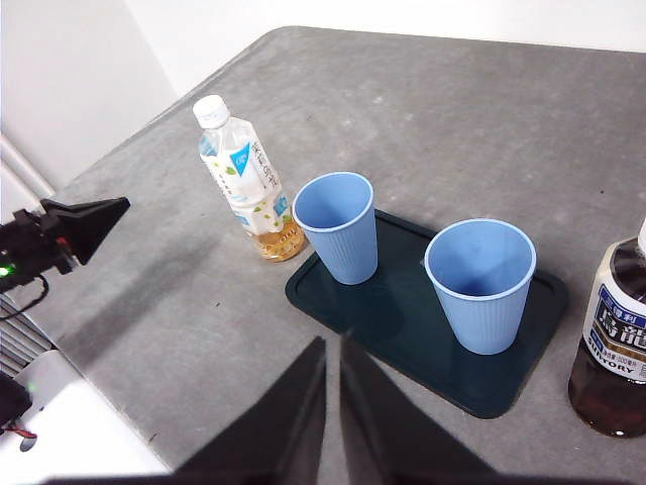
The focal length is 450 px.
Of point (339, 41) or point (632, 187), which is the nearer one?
point (632, 187)

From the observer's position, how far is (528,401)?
1.256 ft

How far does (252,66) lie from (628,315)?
84.6 cm

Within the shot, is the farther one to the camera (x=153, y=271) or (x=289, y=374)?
(x=153, y=271)

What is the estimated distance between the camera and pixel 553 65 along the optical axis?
0.669 metres

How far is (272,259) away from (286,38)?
61.1 centimetres

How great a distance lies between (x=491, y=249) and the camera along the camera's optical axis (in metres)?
0.395

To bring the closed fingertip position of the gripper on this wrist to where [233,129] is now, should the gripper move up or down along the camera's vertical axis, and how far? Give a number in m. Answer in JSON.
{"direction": "up", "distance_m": 0.137}

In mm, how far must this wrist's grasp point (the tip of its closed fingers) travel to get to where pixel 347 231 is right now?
307

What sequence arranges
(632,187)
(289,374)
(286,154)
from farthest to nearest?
(286,154), (632,187), (289,374)

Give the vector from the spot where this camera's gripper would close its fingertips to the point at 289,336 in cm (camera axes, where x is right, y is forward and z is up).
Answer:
(-4.5, 35.9, -7.2)

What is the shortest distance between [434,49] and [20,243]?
674mm

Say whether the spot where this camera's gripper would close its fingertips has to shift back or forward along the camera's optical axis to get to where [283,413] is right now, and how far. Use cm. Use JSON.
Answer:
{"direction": "back", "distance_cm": 4.1}

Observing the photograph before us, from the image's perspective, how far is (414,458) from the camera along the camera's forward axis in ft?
0.228

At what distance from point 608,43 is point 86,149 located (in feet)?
4.263

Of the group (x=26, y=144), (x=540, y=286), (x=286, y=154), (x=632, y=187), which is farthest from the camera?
(x=26, y=144)

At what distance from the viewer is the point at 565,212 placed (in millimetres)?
495

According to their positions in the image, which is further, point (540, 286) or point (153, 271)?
point (153, 271)

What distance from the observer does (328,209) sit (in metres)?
0.486

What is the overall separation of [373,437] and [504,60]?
0.752 meters

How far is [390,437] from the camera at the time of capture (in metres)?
0.075

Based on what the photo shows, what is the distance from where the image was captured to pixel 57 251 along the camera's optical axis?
1.482ft

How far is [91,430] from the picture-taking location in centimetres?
47.2

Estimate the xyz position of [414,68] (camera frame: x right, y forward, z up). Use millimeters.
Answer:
(139, 761, 288)

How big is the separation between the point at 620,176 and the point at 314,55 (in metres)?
0.591

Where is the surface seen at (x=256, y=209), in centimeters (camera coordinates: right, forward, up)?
(-8.0, 49.2, 3.4)

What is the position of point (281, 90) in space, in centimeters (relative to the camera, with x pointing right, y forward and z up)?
(-9.1, 82.9, 27.4)
